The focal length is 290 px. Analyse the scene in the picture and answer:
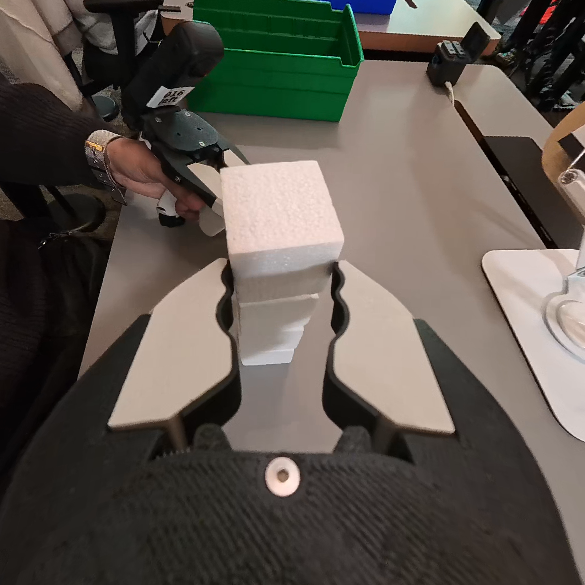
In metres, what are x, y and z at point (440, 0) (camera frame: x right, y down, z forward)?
(0.389, -0.768, 0.728)

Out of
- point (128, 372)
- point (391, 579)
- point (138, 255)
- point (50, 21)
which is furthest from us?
point (50, 21)

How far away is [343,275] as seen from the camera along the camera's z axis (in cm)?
11.6

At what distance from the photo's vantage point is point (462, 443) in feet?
0.206

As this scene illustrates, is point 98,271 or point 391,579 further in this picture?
point 98,271

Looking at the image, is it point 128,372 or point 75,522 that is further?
point 128,372

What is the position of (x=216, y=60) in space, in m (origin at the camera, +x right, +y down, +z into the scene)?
(-0.065, -0.198, 0.233)

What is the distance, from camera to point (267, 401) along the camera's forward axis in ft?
0.920

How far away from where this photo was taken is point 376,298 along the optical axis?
10.5 centimetres

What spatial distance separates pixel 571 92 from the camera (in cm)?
206.7

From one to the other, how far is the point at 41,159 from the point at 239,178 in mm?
331

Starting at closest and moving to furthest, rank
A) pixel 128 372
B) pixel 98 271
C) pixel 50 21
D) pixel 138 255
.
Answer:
pixel 128 372 < pixel 138 255 < pixel 98 271 < pixel 50 21

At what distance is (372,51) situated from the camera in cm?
64.4

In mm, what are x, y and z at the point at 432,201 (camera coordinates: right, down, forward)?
(209, -137, 431)

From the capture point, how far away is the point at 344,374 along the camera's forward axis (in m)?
0.076

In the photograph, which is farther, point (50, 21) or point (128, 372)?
point (50, 21)

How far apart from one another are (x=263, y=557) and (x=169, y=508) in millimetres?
17

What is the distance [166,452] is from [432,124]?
25.38 inches

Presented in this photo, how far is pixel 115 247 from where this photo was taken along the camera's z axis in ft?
1.116

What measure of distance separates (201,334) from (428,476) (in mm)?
64

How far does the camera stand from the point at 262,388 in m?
0.285

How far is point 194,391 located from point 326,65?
0.504 metres

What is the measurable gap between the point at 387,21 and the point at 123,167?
713 mm
